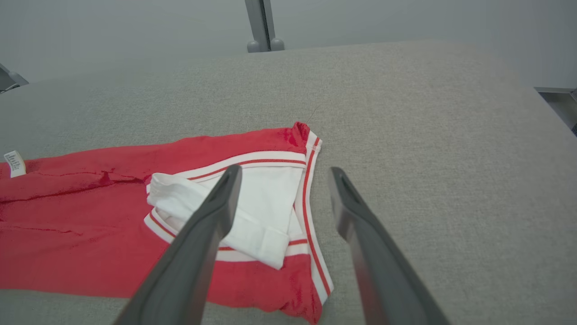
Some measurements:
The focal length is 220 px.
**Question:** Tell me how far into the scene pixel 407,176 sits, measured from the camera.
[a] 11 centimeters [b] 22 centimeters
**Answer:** [b] 22 centimeters

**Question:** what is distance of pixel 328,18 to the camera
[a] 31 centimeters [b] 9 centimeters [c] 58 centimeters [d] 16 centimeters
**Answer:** [c] 58 centimeters

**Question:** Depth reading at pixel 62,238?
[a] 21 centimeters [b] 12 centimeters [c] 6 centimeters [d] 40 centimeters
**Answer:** [a] 21 centimeters

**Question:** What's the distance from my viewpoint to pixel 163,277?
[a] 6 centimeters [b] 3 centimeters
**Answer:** [a] 6 centimeters

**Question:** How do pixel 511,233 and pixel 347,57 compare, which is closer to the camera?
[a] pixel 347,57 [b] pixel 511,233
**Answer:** [b] pixel 511,233

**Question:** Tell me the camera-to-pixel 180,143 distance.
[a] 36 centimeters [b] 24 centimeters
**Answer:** [b] 24 centimeters

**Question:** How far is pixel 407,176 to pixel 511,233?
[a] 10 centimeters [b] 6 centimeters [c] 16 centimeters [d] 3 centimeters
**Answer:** [a] 10 centimeters

